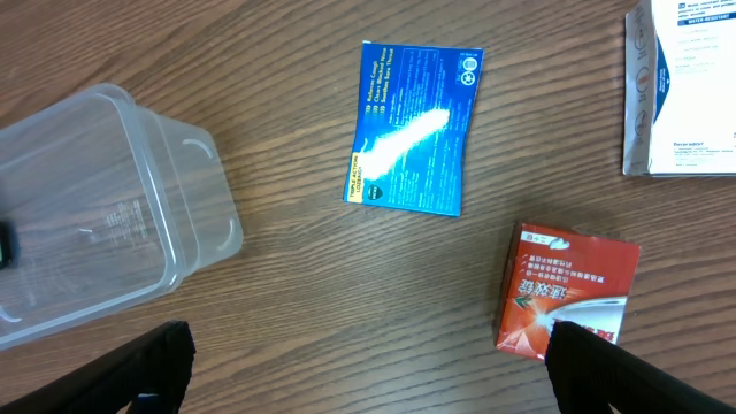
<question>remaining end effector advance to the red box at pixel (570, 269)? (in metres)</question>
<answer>Looks like 0.124 metres.</answer>
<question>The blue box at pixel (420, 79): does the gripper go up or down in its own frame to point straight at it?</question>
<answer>To aim directly at the blue box at pixel (420, 79), the end effector must shift, in its own frame, up.</answer>
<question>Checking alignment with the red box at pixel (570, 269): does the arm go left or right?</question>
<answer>Right!</answer>
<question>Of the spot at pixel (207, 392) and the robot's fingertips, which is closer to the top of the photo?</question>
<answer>The robot's fingertips are closer to the top edge than the spot at pixel (207, 392).</answer>
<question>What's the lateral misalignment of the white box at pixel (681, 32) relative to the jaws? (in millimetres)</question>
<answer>Approximately 181 millimetres to the right.</answer>
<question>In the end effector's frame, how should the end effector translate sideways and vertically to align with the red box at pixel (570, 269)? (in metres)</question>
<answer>To center the red box at pixel (570, 269) on the tool axis, the gripper moves 0.129 metres to the right and 0.062 metres down.</answer>
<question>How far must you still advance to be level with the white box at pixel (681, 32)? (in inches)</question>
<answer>6.5 inches.</answer>
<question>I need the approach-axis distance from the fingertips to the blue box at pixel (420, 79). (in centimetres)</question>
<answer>Around 18.9 centimetres forward.</answer>
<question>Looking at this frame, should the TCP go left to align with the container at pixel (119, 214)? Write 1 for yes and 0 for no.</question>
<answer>1</answer>
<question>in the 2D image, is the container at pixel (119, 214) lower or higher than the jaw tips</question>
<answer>In the 2D image, the container at pixel (119, 214) appears higher than the jaw tips.</answer>
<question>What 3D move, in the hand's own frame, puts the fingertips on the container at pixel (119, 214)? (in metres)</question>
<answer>Go 0.227 metres to the left, 0.078 metres down and 0.233 metres forward.</answer>
